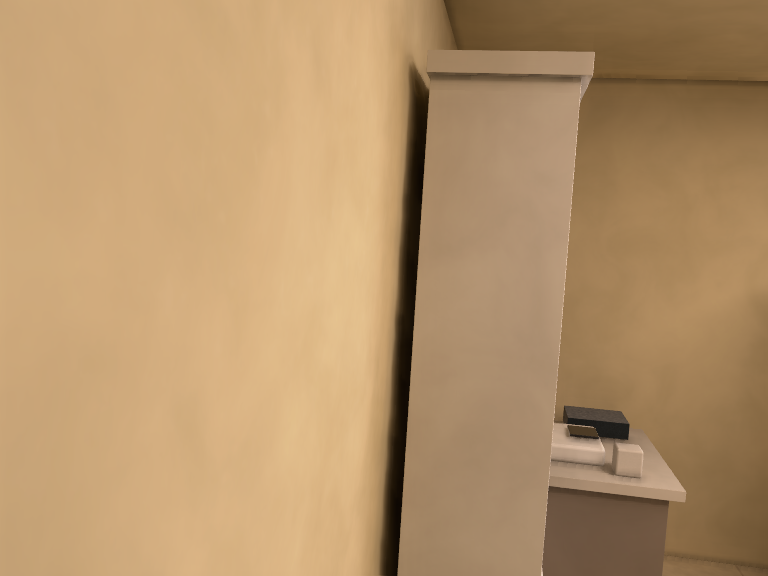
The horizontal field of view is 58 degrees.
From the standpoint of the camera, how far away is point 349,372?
1702 millimetres

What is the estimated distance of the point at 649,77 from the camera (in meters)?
4.054

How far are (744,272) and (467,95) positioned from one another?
266.1cm

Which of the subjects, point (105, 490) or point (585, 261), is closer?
point (105, 490)

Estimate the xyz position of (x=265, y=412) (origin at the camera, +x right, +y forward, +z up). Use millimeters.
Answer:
(-191, 1115, -200)

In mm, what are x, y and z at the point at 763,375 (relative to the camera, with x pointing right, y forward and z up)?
(2225, 4067, -513)

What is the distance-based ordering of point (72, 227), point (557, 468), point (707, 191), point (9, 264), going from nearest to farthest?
point (9, 264) → point (72, 227) → point (557, 468) → point (707, 191)

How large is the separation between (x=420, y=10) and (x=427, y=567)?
1.885 metres

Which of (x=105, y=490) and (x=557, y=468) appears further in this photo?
(x=557, y=468)

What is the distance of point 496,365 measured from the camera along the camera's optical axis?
223.7 centimetres

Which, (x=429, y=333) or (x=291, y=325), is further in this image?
(x=429, y=333)

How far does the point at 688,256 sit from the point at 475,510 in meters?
2.535

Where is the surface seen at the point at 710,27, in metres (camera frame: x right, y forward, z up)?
(1.464, 3.109, 1.168)

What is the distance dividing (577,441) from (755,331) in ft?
4.814

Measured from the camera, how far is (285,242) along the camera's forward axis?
3.774 feet

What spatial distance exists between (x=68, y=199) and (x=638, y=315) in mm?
4022

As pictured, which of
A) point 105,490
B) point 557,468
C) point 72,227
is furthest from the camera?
point 557,468

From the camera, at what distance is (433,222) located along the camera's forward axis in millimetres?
2247

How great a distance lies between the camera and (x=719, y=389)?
411.6 cm

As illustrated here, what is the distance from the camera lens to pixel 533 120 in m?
2.171

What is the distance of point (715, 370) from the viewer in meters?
4.114

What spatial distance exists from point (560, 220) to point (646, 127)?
7.530ft

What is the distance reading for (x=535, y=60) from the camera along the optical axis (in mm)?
2131
